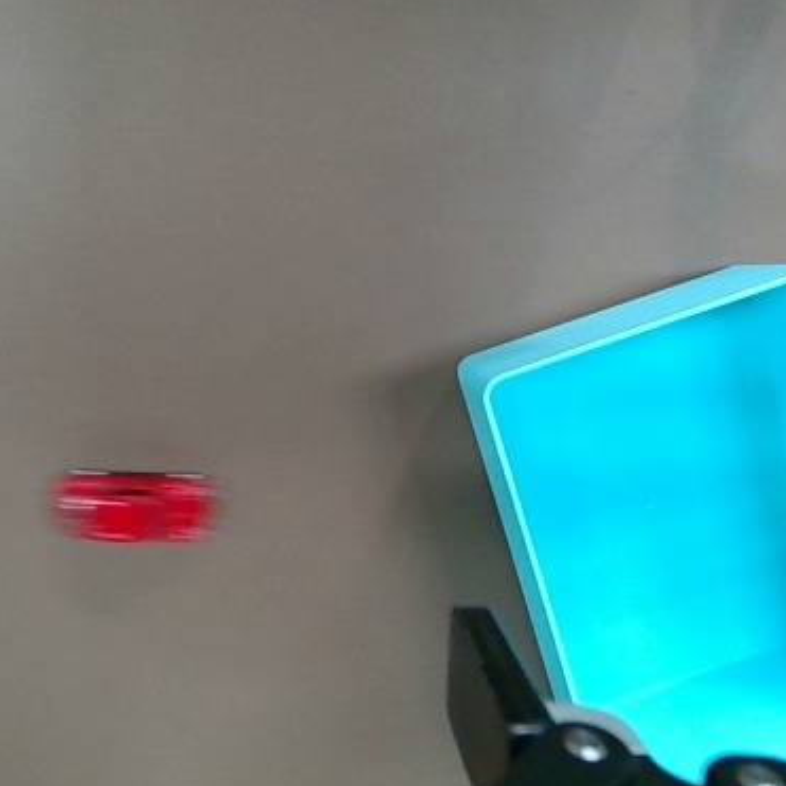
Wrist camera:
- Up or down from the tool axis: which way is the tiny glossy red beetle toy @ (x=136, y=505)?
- down
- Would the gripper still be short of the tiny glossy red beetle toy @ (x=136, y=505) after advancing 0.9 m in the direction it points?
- no
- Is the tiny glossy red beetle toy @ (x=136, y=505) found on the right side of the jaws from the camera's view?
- no
